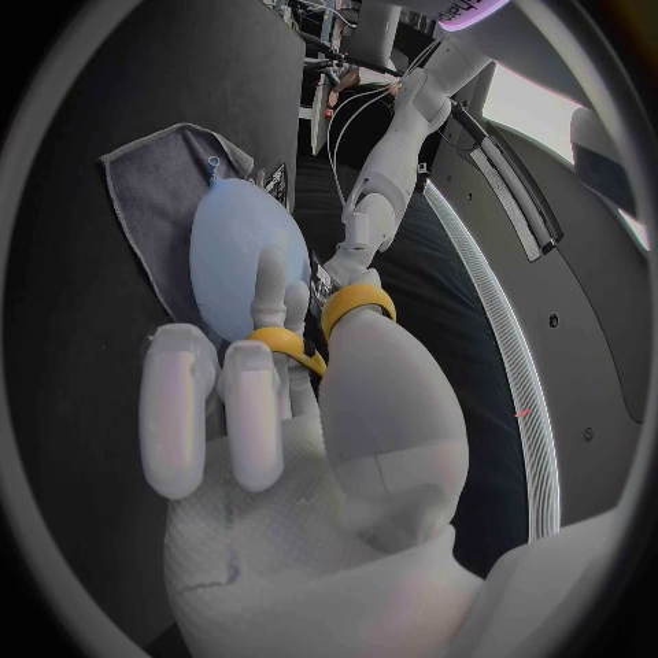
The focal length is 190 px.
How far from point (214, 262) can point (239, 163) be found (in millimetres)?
202

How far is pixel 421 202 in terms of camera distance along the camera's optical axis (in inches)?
82.30

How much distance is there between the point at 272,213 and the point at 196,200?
0.404 feet

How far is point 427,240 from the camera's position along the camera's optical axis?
1.571m

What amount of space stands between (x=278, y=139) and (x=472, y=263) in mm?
1818

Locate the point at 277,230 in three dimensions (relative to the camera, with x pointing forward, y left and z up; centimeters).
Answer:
(19.5, 5.2, 8.9)

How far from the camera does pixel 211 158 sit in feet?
0.485

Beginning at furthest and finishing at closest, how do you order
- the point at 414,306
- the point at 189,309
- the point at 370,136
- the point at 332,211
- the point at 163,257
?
the point at 370,136 → the point at 332,211 → the point at 414,306 → the point at 189,309 → the point at 163,257

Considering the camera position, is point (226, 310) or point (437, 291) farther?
point (437, 291)

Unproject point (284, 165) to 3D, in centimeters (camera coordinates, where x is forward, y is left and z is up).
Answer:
(51.4, 13.0, 43.3)

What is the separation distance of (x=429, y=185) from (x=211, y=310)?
120.10 inches

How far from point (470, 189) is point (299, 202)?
1804 millimetres

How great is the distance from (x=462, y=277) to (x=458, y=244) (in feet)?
1.341

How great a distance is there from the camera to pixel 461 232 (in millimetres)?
1535

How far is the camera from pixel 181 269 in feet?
0.654

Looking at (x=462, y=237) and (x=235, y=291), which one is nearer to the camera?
(x=235, y=291)

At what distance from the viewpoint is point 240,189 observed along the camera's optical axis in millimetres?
175

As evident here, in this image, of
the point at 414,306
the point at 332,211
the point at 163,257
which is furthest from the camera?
the point at 332,211

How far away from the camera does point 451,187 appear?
1.689 meters

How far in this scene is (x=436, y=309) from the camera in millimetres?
1129

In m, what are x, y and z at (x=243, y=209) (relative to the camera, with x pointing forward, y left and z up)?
(0.173, 0.087, 0.103)

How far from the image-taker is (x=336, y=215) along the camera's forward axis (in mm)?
1432

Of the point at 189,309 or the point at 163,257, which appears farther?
the point at 189,309
